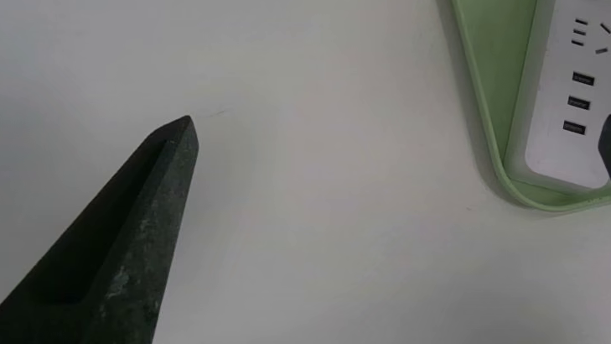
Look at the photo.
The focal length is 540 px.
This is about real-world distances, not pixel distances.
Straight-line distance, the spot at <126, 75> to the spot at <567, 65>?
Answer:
That's roughly 247 mm.
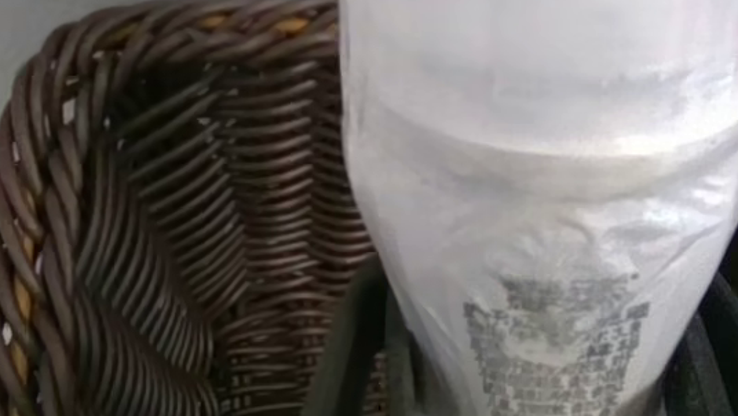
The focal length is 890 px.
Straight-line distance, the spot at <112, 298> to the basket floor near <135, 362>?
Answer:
That's roughly 19 mm.
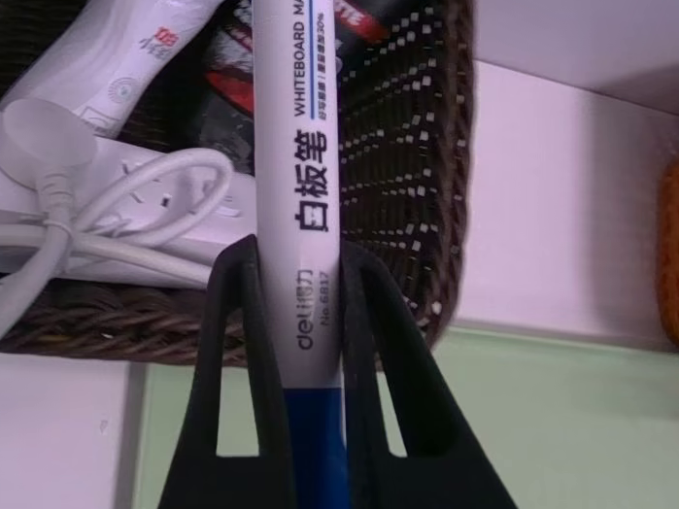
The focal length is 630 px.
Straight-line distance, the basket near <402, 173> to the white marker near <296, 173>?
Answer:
That's roughly 160 mm.
